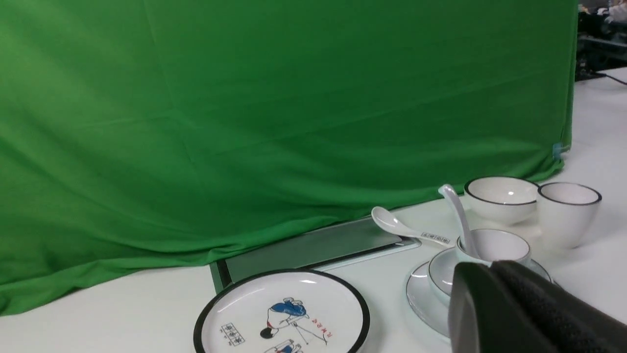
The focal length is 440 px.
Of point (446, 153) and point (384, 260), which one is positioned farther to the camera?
point (446, 153)

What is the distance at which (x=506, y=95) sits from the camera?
0.77m

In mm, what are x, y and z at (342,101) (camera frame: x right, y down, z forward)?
(40, -121, 661)

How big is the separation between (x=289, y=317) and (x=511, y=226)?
373 mm

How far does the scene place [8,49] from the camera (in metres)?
0.51

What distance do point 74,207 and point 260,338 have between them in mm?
316

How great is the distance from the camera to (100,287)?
60.1 cm

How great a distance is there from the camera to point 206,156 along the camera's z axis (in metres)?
0.62

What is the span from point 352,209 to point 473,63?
30.6 cm

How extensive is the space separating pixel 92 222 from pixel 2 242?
0.11m

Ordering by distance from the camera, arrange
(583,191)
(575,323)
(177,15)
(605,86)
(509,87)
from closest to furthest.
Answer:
(575,323)
(177,15)
(583,191)
(509,87)
(605,86)

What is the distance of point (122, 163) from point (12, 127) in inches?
5.12

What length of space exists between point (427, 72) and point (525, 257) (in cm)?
35.8

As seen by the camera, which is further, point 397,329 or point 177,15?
point 177,15

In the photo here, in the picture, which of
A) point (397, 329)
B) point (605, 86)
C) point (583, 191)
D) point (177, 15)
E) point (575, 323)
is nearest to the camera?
point (575, 323)

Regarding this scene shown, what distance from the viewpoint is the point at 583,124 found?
113.7 cm

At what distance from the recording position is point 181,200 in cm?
62.8

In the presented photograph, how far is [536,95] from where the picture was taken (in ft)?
2.60

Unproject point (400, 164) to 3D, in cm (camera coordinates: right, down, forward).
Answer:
(14.2, -2.9, 73.7)

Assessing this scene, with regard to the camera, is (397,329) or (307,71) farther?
(307,71)

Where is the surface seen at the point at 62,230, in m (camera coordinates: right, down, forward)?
(-0.338, 0.064, 0.595)

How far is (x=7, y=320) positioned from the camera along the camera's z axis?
0.55 metres

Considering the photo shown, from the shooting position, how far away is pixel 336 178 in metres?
0.70
